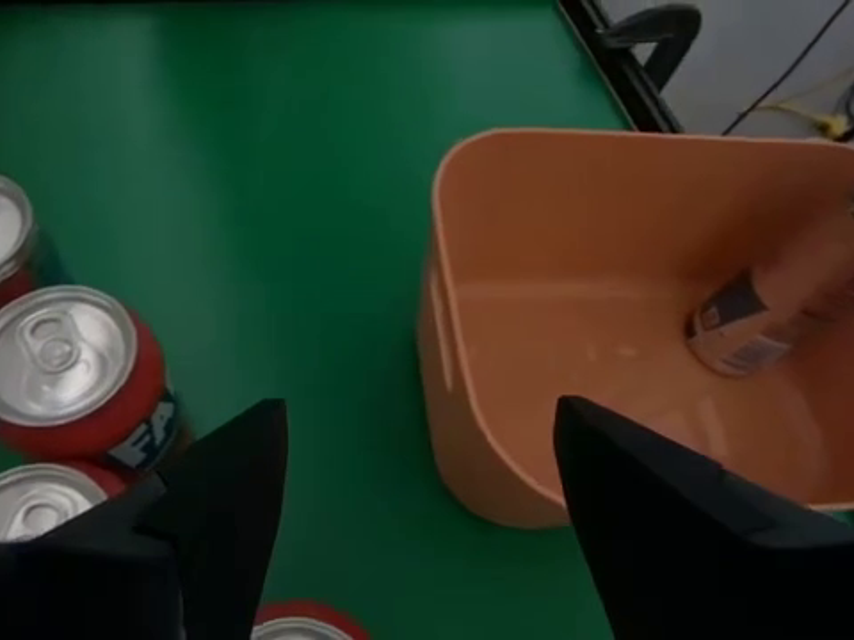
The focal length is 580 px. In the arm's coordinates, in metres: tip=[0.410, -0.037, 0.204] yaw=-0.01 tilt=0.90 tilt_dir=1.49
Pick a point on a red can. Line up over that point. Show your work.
Red can: pixel (66, 358)
Spot straight below the gripper: (336, 571)
Error right in the picture ≈ -0.104 m
Error up in the picture ≈ 0.051 m
Picture right, in the arm's axes = (cos(yaw), sin(yaw)) = (cos(-0.01), sin(-0.01)) = (1.000, -0.010)
Picture up, in the arm's axes = (-sin(yaw), cos(yaw)) = (0.010, 1.000)
Move = error right * picture right + error up * picture up = -0.104 * (1.000, -0.010) + 0.051 * (0.010, 1.000) = (-0.103, 0.052) m
Target = tip + move = (0.410, -0.037) + (-0.103, 0.052) = (0.307, 0.015) m
Distance to move = sqrt((-0.103)^2 + 0.052^2) = 0.115 m
Lined up before moving (within 0.02 m)? 0.115 >= 0.02, so no
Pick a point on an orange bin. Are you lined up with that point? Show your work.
Orange bin: pixel (595, 224)
Spot straight below the gripper: (336, 571)
Error right in the picture ≈ 0.146 m
Error up in the picture ≈ 0.185 m
Picture right, in the arm's axes = (cos(yaw), sin(yaw)) = (cos(-0.01), sin(-0.01)) = (1.000, -0.010)
Picture up, in the arm's axes = (-sin(yaw), cos(yaw)) = (0.010, 1.000)
Move = error right * picture right + error up * picture up = 0.146 * (1.000, -0.010) + 0.185 * (0.010, 1.000) = (0.148, 0.184) m
Target = tip + move = (0.410, -0.037) + (0.148, 0.184) = (0.558, 0.147) m
Distance to move = sqrt(0.148^2 + 0.184^2) = 0.236 m
Lined up (within 0.02 m)? 0.236 >= 0.02, so no
